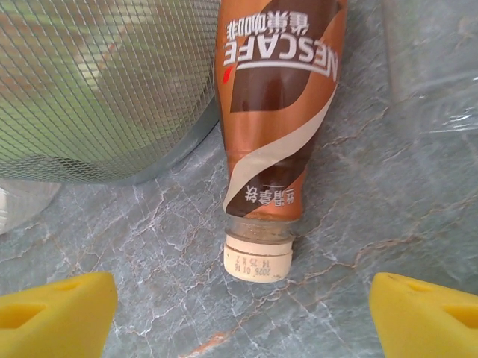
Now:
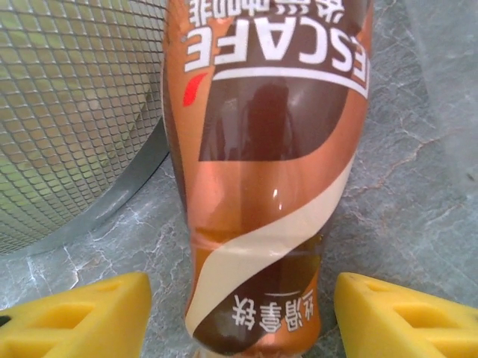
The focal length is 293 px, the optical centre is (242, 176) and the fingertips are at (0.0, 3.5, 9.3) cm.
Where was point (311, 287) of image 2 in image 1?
[292, 187]
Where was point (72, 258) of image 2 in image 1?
[160, 186]
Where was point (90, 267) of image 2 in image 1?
[171, 191]
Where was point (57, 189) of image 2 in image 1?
[151, 139]
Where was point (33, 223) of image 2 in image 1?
[139, 161]
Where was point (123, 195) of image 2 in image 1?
[192, 144]
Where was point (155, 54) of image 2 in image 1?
[212, 52]
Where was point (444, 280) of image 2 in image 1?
[390, 197]
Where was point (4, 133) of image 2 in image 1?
[130, 100]
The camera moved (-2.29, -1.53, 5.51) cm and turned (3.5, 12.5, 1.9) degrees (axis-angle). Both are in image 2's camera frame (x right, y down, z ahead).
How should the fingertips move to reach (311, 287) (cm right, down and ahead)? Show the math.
In image 1: (292, 187)
Lens distortion: small
With the camera's turn undone = (292, 187) rotated by (-3.5, -12.5, -1.9) degrees = (228, 204)
Parallax in x = 228 - 311 = -83 px
Pixels from centre = 228 - 242 = -14 px
Depth = (focal length * move right - pixels from centre * move ahead) / parallax = (293 * (-2.29) - (-14) * 5.51) / (-83) = (-670.97 - (-77.14)) / (-83) = -593.83 / (-83) = 7.2 cm
Right of the camera = (x - centre x) * depth / focal length = (311 - 242) * 7.2 / 293 = 1.7 cm
Down from the camera = (y - centre y) * depth / focal length = (287 - 176) * 7.2 / 293 = 2.7 cm
From the fingertips = (right, down, depth) - fingertips = (1.7, 2.7, 7.2) - (0.0, 3.5, 9.3) = (1.7, -0.8, -2.1) cm
Would the fingertips close on that exact spot? maybe
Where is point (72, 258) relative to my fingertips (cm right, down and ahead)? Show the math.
In image 1: (160, 186)
Lens distortion: small
With the camera's turn undone = (160, 186) rotated by (-3.5, -12.5, -1.9) degrees = (85, 210)
Parallax in y = 210 - 258 = -48 px
Pixels from centre = 210 - 176 = 34 px
Depth = (focal length * move down - pixels from centre * move ahead) / parallax = (293 * (-1.53) - 34 * 5.51) / (-48) = (-448.29 - 187.34) / (-48) = -635.63 / (-48) = 13.2 cm
Right of the camera = (x - centre x) * depth / focal length = (72 - 242) * 13.2 / 293 = -7.7 cm
Down from the camera = (y - centre y) * depth / focal length = (258 - 176) * 13.2 / 293 = 3.7 cm
From the fingertips = (right, down, depth) - fingertips = (-7.7, 3.7, 13.2) - (0.0, 3.5, 9.3) = (-7.7, 0.2, 3.9) cm
Would the fingertips close on that exact spot? no
